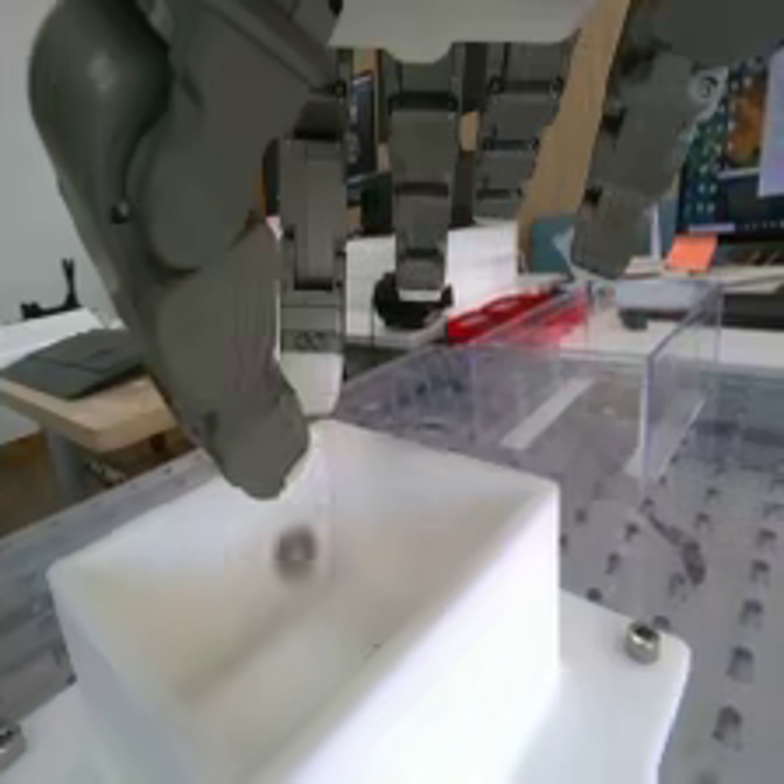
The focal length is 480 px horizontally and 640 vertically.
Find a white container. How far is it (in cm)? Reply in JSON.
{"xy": [421, 642], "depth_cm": 10.2}
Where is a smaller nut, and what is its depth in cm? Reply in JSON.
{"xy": [642, 642], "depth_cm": 15.1}
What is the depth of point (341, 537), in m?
0.19
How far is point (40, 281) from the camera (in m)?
2.50
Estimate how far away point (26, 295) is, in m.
2.48
